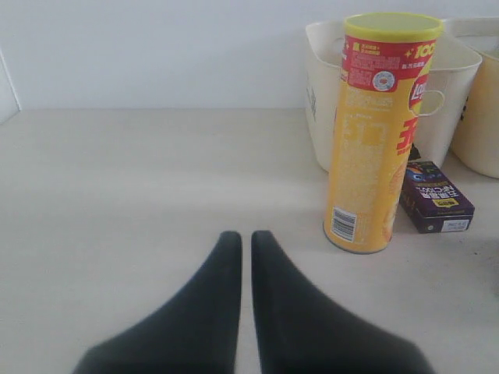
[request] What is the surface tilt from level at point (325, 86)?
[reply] 84°
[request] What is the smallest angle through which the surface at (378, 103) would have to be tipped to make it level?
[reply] 86°
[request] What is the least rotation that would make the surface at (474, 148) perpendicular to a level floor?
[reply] 5°
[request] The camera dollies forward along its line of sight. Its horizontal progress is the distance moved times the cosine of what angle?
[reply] 34°
